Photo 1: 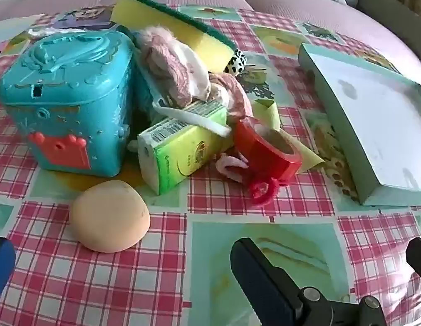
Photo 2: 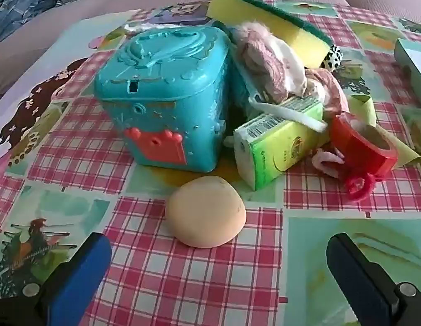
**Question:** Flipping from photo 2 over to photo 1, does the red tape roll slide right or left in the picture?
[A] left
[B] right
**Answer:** A

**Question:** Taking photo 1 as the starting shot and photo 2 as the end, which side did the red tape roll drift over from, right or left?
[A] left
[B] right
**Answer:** A

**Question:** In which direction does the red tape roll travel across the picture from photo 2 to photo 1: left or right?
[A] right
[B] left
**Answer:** B

